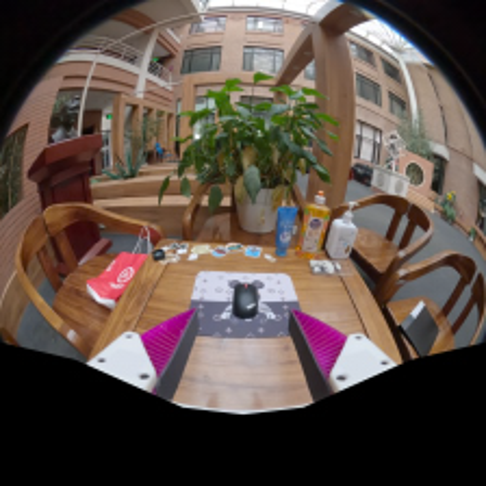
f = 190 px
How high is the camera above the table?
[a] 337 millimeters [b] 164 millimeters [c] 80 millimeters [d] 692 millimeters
[a]
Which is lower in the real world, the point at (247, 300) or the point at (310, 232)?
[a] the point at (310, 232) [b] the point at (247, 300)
[b]
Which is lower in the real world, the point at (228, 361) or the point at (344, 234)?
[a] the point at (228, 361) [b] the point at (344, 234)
[a]
